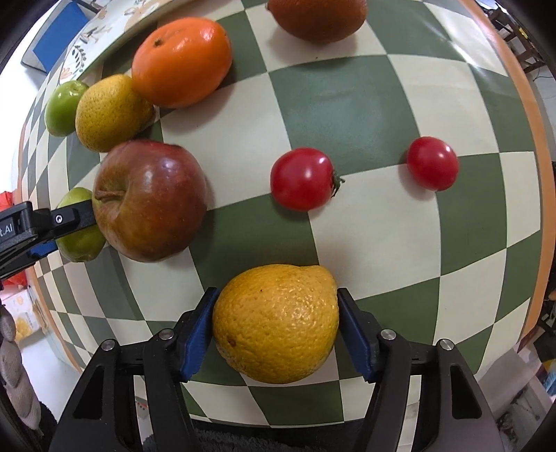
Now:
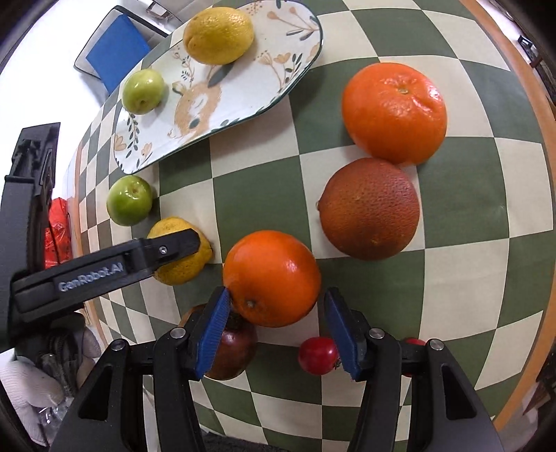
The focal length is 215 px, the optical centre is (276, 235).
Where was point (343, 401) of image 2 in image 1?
[368, 282]
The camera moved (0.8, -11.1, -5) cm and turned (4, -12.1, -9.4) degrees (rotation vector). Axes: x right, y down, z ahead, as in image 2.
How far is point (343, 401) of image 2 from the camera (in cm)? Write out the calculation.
Same point in image 1: (368, 282)
Lens distortion: too large to triangulate
Depth by eye ~ 15.1 cm
